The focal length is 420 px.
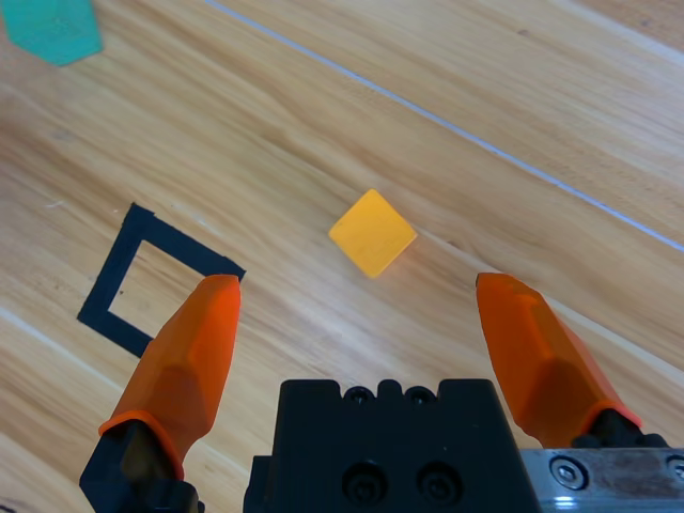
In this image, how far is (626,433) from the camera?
85 mm

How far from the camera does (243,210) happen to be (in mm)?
300

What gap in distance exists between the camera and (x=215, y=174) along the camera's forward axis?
0.990ft

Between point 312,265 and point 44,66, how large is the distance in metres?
0.260

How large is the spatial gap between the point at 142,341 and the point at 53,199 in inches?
5.18

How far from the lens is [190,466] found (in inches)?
12.44

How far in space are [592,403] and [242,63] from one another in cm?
29.5

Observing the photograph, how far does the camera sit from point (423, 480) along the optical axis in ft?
0.217

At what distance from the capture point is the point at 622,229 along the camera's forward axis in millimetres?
261

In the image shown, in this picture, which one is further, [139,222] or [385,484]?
[139,222]

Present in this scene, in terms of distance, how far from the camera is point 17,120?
32.5 cm

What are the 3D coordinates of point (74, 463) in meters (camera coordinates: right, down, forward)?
(-0.214, 0.158, 0.331)

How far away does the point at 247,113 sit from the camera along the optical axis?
296mm

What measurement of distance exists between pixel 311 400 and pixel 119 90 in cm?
32.3

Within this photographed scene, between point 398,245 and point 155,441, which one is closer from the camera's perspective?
point 155,441

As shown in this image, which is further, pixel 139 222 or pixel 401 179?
pixel 139 222

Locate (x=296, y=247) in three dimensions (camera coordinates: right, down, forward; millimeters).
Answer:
(-32, -13, 295)

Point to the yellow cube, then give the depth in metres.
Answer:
(372, 232), 0.246 metres
